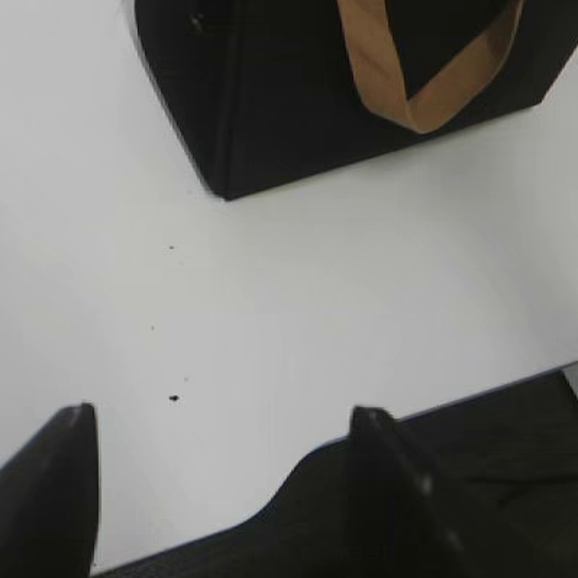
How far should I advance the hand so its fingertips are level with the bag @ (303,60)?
28 centimetres.

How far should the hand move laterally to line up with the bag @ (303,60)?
Right: 4 centimetres.

